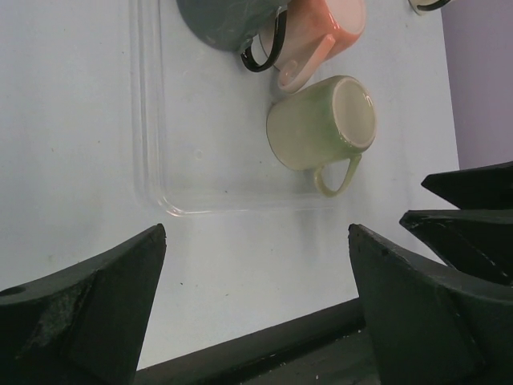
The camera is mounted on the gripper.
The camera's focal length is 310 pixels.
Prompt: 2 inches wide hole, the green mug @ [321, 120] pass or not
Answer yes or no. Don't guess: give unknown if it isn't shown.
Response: No

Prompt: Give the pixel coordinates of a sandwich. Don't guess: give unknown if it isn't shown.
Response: unknown

